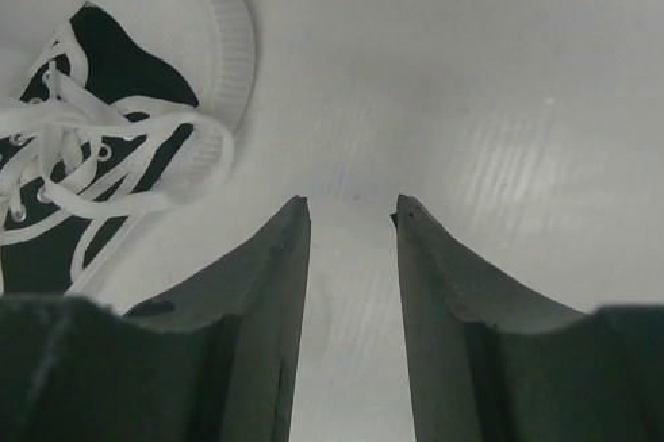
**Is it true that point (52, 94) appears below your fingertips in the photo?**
no

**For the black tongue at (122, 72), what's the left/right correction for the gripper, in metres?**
0.109 metres left

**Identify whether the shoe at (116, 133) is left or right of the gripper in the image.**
left

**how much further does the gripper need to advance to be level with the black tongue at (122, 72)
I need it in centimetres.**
10.2 centimetres

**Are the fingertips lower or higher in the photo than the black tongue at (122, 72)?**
lower

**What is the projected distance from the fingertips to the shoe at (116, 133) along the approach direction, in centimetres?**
7.8 centimetres

